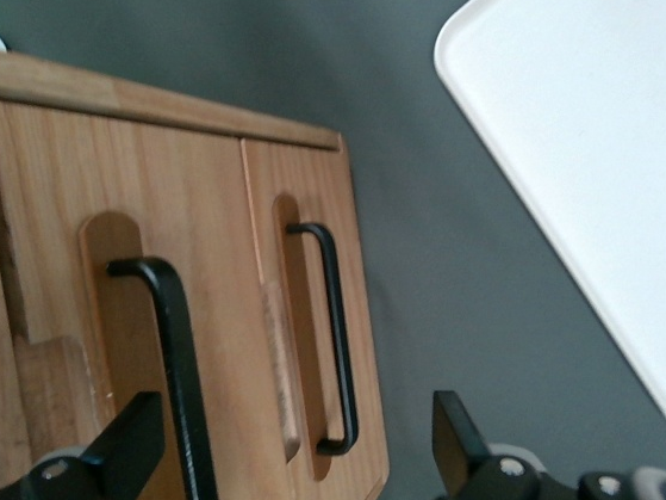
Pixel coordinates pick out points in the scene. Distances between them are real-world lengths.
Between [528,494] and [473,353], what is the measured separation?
34.3 centimetres

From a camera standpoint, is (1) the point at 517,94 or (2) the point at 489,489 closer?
(2) the point at 489,489

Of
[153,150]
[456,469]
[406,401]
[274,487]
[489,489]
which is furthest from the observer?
[406,401]

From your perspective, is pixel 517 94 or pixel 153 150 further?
pixel 517 94

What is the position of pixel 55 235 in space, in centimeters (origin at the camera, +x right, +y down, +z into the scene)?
(-11.0, -0.6, 17.8)

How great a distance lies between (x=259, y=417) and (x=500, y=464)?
21.3cm

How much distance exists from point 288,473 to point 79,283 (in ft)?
0.648

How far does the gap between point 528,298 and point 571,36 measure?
0.209m

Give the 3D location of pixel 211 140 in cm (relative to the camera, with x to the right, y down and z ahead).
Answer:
(-7.2, -6.5, 26.9)

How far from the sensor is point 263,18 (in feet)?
1.519

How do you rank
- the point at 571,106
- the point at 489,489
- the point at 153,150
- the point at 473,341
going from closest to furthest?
the point at 489,489 < the point at 153,150 < the point at 571,106 < the point at 473,341

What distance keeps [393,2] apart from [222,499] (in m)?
0.405

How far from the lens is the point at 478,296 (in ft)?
1.337

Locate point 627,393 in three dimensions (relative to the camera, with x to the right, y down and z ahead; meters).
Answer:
(0.231, 0.112, 0.365)

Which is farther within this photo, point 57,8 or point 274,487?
point 57,8

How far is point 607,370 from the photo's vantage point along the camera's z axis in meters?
0.369

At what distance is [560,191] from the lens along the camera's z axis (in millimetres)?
367

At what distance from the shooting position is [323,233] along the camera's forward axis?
1.063ft

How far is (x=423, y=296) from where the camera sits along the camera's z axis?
0.430m

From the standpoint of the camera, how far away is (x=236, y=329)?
27.4 centimetres

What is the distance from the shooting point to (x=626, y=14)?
333 mm

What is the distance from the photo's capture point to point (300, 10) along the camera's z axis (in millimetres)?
444

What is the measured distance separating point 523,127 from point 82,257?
0.334m
